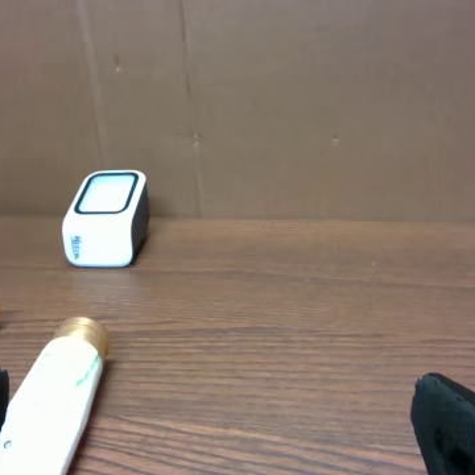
Query: In a NumPy image array indexed as img[row, col] with row 0 at the top, is the row index of the white barcode scanner larger than that of the tube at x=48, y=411?
Result: no
Query: When rendering a z-buffer whose values increase with distance from the camera, which has the smaller value, the tube or the white barcode scanner?
Result: the tube
Query: With fake shallow focus locked on the nearest part of the scene, which of the white barcode scanner or the tube would look crisper?
Result: the tube
Query: Would a person facing the camera need to reach to their left to get the white barcode scanner?
Result: no
